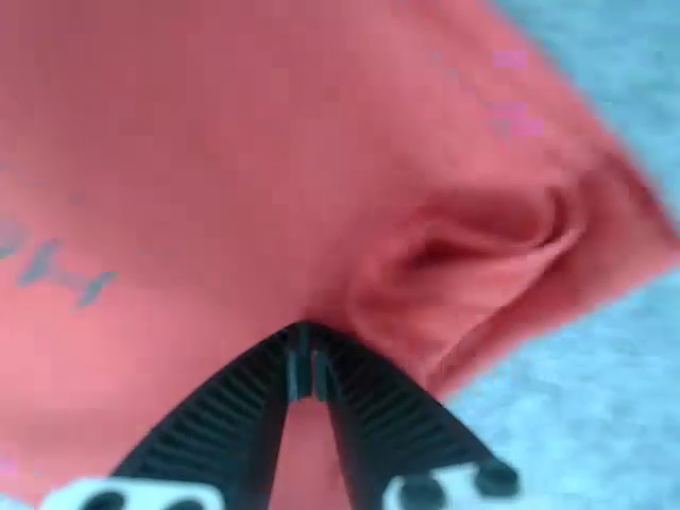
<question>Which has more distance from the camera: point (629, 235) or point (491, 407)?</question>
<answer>Point (491, 407).</answer>
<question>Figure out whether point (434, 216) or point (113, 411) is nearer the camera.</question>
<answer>Point (434, 216).</answer>
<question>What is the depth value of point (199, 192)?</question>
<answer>11.9 centimetres.</answer>
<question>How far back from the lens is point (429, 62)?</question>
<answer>10.7 centimetres.</answer>
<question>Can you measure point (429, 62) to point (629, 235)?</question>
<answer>6.6 centimetres.</answer>
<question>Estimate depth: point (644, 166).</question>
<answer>11.9 centimetres.</answer>
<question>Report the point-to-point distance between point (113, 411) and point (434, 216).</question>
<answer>10.9 centimetres.</answer>
